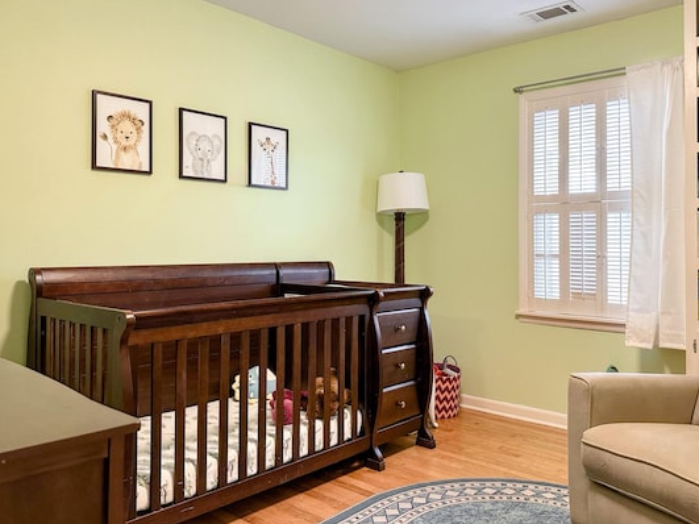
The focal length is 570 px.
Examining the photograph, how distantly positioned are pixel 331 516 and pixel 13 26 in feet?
7.76

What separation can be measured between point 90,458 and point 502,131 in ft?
11.1

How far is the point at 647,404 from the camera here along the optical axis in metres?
2.09

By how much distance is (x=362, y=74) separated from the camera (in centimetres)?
400

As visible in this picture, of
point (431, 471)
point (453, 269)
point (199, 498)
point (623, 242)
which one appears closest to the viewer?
point (199, 498)

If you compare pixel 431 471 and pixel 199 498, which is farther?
pixel 431 471

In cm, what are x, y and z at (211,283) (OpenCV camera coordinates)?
(-70, 11, 291)

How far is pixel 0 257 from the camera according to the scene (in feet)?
7.63

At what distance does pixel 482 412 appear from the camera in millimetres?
3822

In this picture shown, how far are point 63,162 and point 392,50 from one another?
224cm

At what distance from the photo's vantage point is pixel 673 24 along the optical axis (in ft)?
10.1

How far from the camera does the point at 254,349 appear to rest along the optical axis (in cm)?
308

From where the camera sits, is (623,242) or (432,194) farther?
(432,194)

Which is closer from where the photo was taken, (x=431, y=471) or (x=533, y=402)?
(x=431, y=471)

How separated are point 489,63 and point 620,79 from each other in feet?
2.82

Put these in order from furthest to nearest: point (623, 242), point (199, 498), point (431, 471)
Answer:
point (623, 242) → point (431, 471) → point (199, 498)

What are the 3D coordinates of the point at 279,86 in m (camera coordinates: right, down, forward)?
(-0.42, -1.05, 3.42)

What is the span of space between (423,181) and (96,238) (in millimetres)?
2155

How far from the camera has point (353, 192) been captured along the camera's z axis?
394cm

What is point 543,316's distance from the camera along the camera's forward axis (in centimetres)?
358

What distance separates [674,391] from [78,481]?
206 cm

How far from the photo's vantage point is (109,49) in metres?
2.64

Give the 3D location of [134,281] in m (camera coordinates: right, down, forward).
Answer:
(-0.97, 0.09, 2.60)
